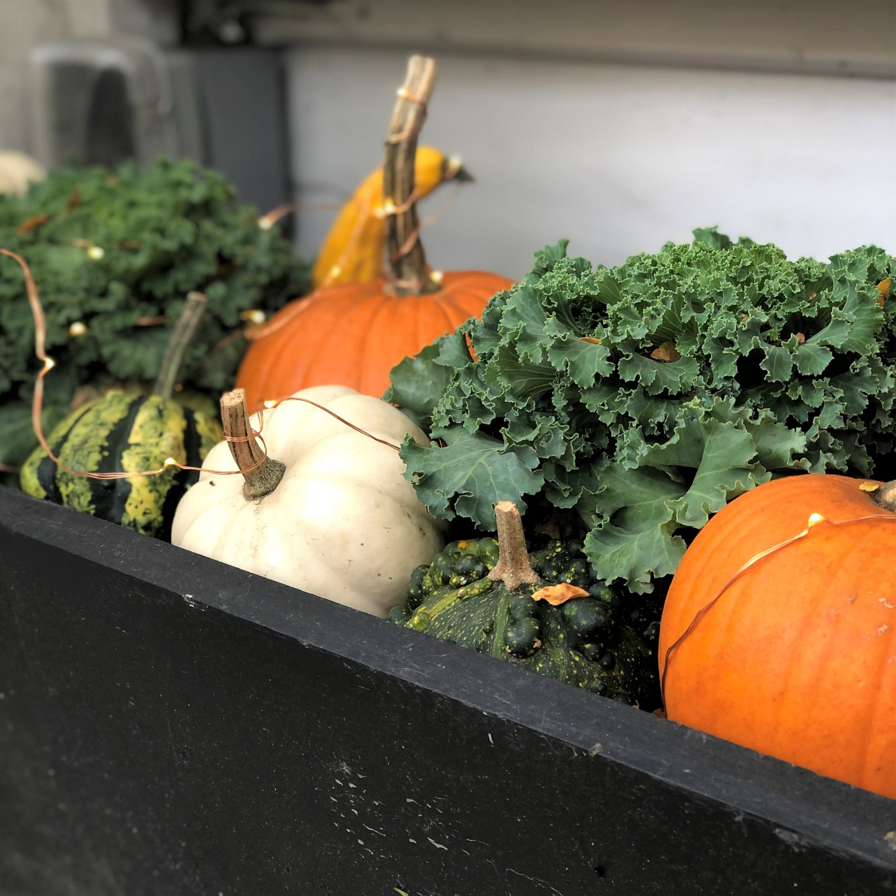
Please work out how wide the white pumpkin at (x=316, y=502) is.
4.7in
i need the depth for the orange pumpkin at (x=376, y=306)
34.2in
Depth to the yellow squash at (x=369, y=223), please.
38.0in
